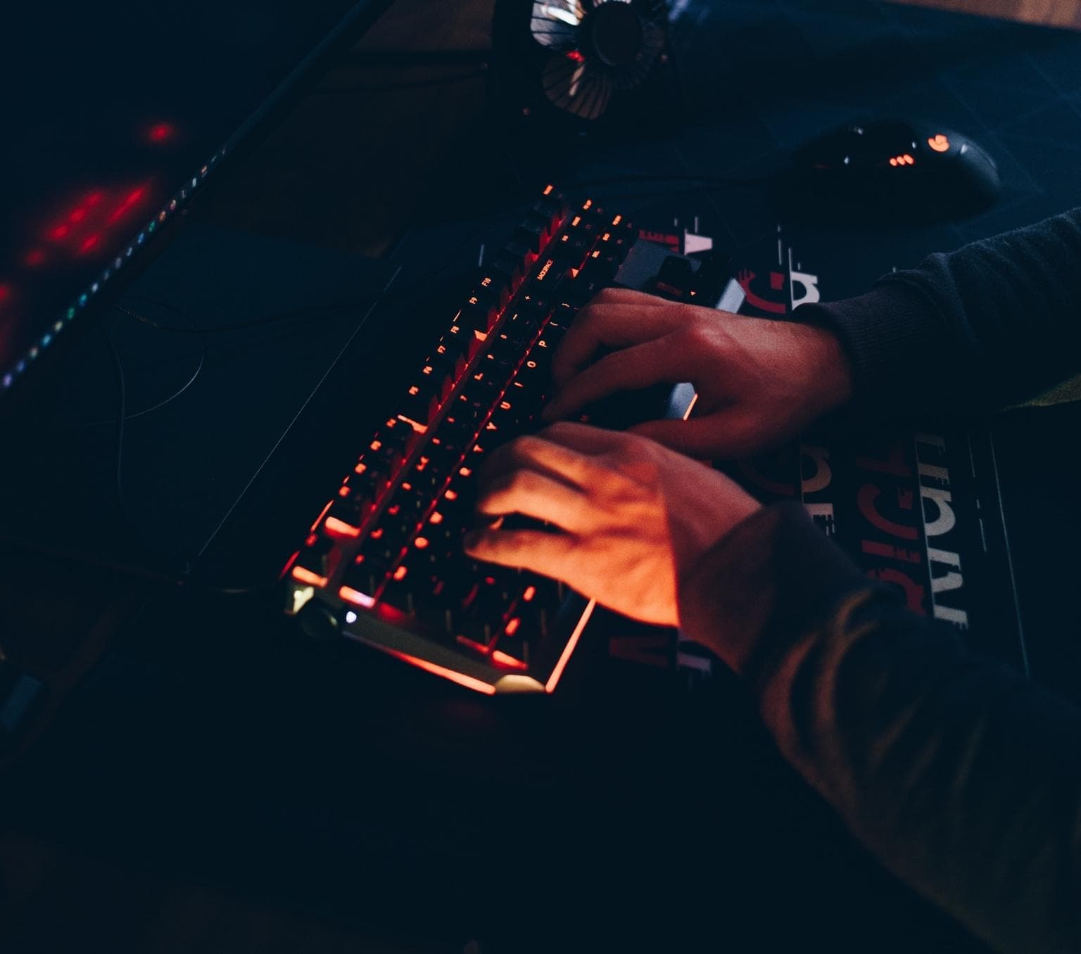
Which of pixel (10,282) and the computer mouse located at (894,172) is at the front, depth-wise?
pixel (10,282)
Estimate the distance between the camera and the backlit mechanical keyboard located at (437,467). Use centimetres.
67.1
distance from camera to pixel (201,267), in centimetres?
80.2
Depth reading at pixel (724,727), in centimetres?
64.1
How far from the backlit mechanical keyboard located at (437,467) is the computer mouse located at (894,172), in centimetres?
40.9
